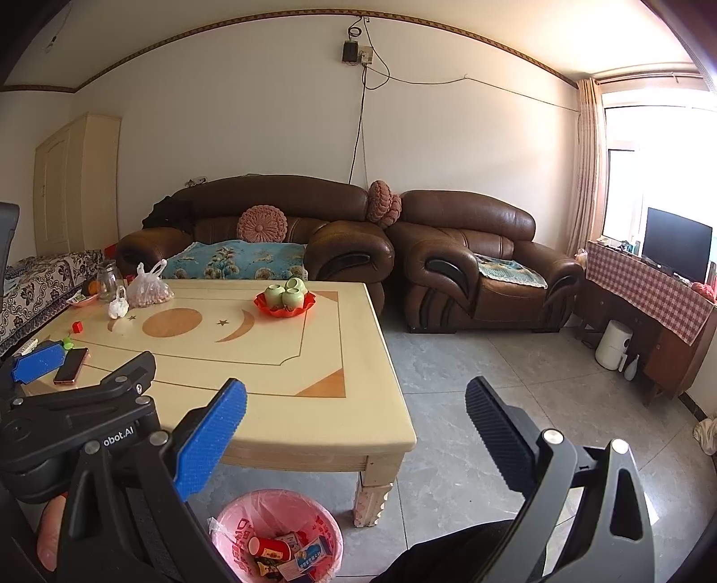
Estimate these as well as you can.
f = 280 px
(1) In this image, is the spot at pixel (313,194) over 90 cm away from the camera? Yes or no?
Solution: Yes.
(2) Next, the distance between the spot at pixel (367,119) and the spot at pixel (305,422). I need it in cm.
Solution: 227.3 cm.
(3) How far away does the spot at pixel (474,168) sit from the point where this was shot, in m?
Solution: 2.089 m.
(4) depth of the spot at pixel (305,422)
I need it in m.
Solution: 0.443 m.
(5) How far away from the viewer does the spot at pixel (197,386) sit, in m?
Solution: 0.483 m.
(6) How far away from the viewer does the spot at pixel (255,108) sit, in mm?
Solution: 1801 mm.
